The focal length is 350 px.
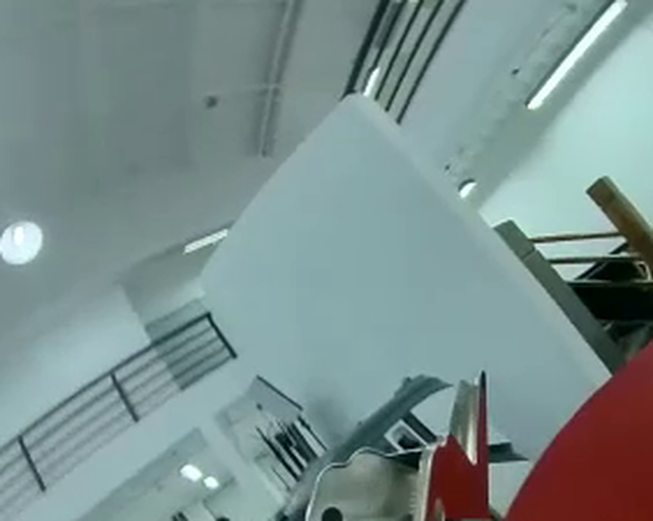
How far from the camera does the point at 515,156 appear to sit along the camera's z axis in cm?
330.3

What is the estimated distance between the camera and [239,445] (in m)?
4.12

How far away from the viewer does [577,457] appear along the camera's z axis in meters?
0.46

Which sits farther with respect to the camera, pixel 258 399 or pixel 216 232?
pixel 216 232

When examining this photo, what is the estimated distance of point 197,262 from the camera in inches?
230.03

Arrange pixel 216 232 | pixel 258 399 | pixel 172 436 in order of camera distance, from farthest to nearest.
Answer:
pixel 216 232 > pixel 172 436 > pixel 258 399

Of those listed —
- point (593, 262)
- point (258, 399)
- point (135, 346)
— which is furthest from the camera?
point (135, 346)

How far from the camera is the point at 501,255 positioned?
3.378 feet

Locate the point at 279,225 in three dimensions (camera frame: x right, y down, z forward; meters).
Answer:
(-0.274, -0.201, 2.154)

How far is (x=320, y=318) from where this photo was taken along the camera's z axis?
82.28 inches

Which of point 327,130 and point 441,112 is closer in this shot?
point 327,130

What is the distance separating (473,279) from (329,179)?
796 mm

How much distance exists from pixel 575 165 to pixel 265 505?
5.05 meters

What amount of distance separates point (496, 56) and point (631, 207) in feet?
4.74

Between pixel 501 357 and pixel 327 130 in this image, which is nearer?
pixel 501 357

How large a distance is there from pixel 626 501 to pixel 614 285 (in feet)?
6.94

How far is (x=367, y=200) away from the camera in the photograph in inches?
56.55

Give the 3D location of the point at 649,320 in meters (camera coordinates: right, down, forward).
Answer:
(2.061, 0.283, 1.619)

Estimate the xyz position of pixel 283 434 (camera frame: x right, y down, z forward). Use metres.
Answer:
(-0.423, 1.412, 2.775)

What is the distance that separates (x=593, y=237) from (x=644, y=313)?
63.2 centimetres

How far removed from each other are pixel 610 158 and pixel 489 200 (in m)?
1.39

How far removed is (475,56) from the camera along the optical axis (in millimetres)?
2364

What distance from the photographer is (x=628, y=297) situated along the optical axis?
1.72 metres
